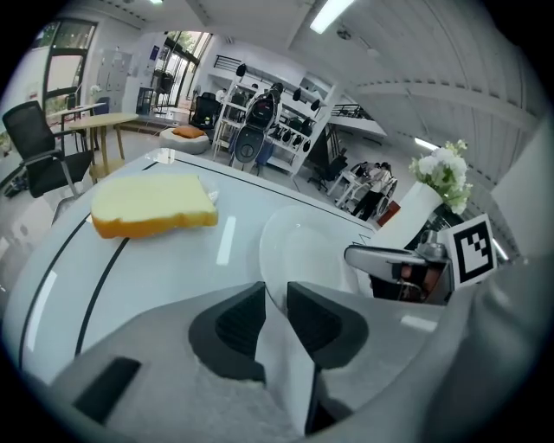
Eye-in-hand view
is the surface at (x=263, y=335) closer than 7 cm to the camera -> No.
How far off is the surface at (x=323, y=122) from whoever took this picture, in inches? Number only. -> 103.9
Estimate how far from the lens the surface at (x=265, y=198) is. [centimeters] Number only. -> 27.3
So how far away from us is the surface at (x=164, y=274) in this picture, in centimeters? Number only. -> 9.3
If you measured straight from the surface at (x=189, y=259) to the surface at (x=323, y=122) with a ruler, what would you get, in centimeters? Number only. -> 365.3
